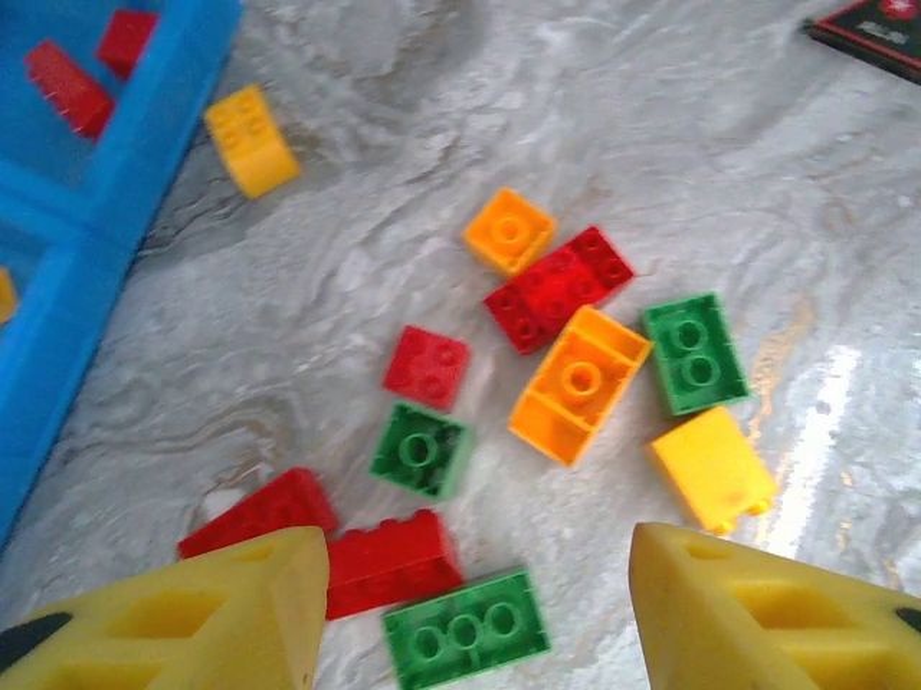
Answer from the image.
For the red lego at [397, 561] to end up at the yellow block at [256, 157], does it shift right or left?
left
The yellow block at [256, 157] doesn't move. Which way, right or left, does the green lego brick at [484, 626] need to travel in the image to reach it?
left
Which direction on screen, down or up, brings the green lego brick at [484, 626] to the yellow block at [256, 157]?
up
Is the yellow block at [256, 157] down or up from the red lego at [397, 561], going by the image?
up
